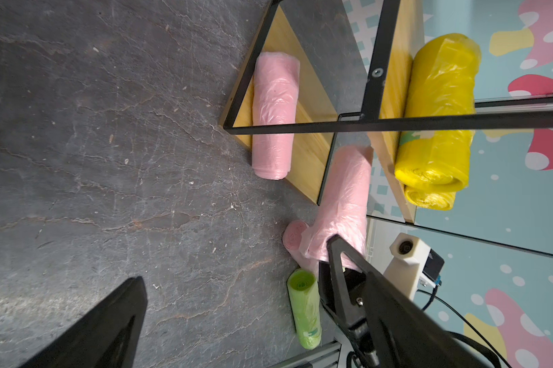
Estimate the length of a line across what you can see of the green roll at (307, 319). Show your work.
True size ≈ 14.2 cm
Endpoints: (299, 269), (312, 348)
Apparent size = √((312 - 299)² + (348 - 269)²) = 80 px
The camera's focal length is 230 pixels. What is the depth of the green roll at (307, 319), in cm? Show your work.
Depth = focal length · true size / apparent size = 230 · 14.2 / 80 = 40.8 cm
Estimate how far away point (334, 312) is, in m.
0.25
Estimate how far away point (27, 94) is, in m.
0.15
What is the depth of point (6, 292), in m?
0.15
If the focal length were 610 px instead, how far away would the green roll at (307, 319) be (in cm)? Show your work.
Depth = focal length · true size / apparent size = 610 · 14.2 / 80 = 108.3 cm
